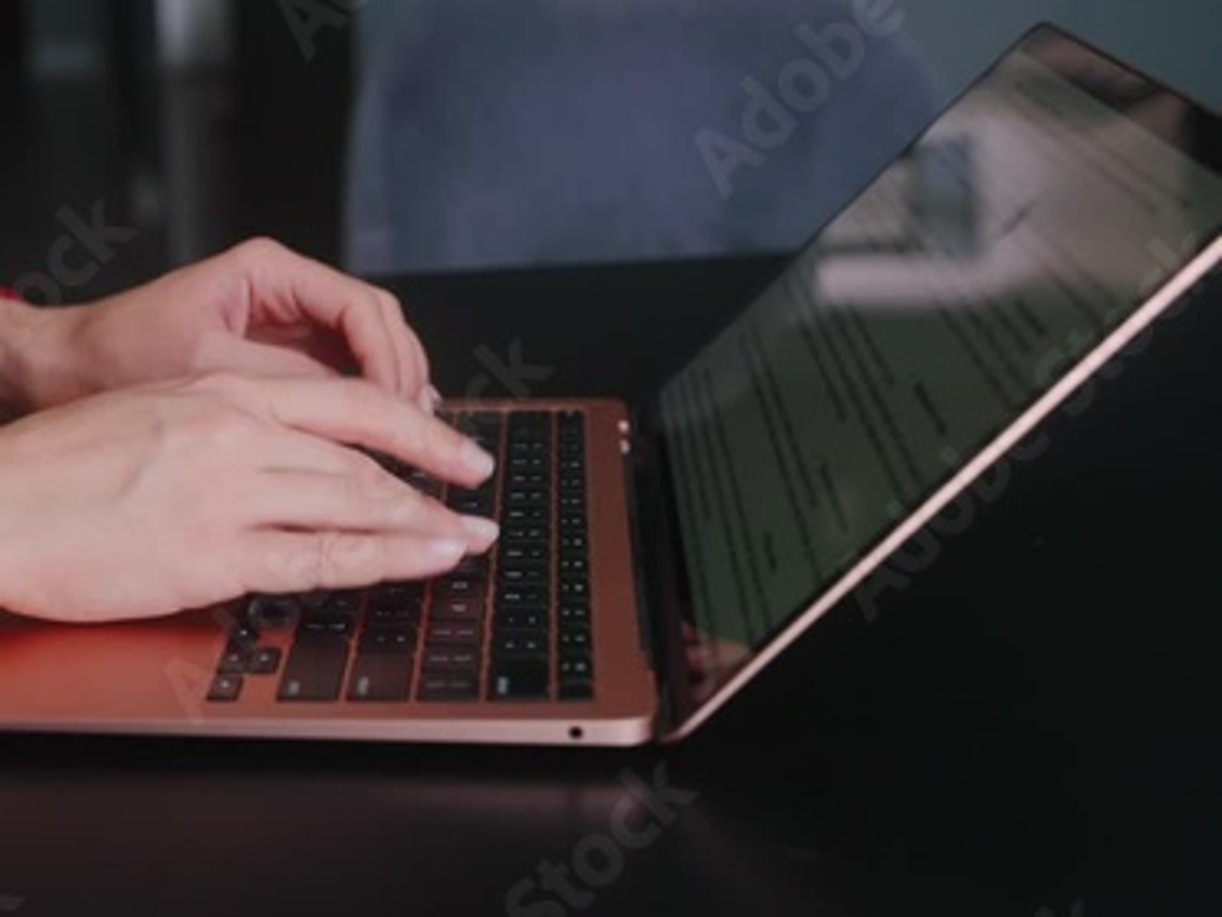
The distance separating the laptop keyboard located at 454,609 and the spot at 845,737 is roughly 5 inches.
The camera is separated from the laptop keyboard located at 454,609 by 33 inches.
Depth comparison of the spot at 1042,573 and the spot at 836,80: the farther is the spot at 836,80.
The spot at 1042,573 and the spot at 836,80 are 20 inches apart.
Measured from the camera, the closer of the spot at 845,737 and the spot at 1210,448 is the spot at 845,737.
